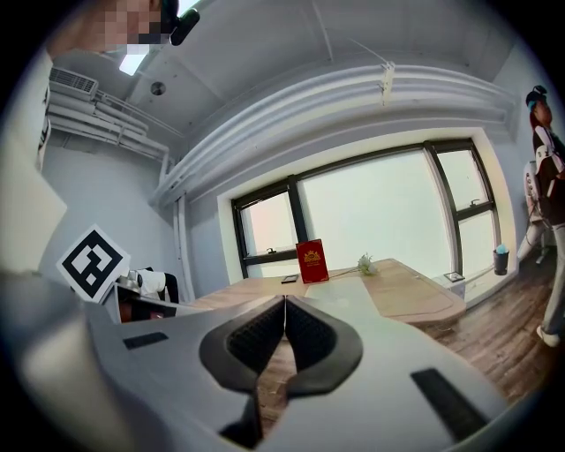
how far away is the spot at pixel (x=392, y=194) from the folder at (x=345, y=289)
Approximately 1.276 metres
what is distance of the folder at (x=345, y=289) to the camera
Approximately 0.464 metres
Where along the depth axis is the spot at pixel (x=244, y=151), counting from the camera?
Approximately 1.187 metres
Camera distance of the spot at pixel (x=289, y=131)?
Approximately 1.120 metres
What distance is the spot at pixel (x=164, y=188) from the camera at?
Approximately 1.359 metres
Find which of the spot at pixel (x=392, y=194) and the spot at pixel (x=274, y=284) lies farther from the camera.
The spot at pixel (x=392, y=194)
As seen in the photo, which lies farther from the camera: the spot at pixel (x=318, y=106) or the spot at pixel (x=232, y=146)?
The spot at pixel (x=232, y=146)
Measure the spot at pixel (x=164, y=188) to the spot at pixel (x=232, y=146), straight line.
Approximately 1.139 metres
